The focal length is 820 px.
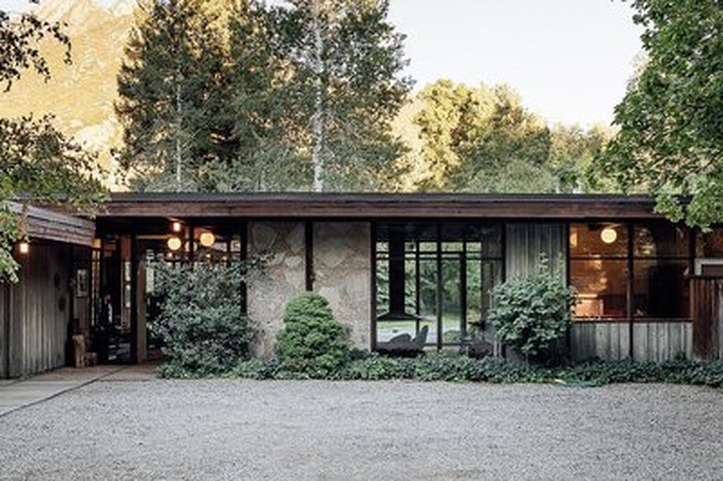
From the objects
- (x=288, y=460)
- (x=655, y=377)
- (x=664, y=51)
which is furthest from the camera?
(x=655, y=377)

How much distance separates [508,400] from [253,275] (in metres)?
5.22

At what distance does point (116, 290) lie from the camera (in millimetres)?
15820

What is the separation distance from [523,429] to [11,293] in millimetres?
8453

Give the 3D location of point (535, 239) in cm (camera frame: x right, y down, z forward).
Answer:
(291, -2, 1383)

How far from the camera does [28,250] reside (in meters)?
13.0

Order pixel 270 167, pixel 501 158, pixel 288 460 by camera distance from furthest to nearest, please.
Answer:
pixel 501 158
pixel 270 167
pixel 288 460

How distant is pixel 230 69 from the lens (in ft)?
87.3

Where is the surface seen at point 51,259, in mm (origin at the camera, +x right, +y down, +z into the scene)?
(-5417, 331, 14232)

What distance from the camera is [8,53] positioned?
635cm

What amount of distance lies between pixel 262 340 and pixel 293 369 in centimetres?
127

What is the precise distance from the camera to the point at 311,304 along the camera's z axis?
42.9 feet

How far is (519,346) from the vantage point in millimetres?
12831

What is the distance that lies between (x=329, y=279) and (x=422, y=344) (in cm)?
190

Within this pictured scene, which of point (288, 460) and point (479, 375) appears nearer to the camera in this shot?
point (288, 460)

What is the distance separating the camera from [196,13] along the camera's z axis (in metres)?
27.5

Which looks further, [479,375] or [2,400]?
[479,375]

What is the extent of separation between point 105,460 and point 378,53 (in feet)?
60.1

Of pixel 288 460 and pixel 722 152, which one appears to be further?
pixel 722 152

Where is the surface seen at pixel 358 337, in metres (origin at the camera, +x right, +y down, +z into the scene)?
(-0.05, 1.63, 13.88)

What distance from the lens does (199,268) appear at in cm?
1357

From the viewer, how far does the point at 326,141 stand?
24.0 metres

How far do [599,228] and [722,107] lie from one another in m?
5.20
